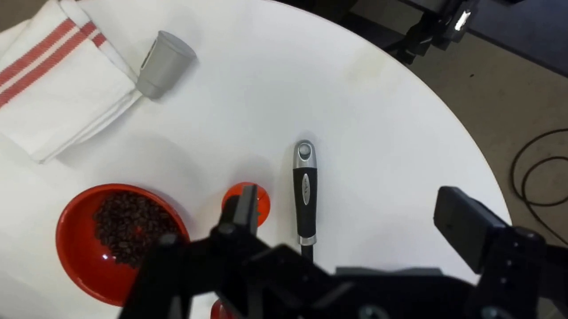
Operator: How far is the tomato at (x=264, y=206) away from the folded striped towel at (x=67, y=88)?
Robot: 25.9 cm.
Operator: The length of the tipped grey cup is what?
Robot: 7.8 cm.
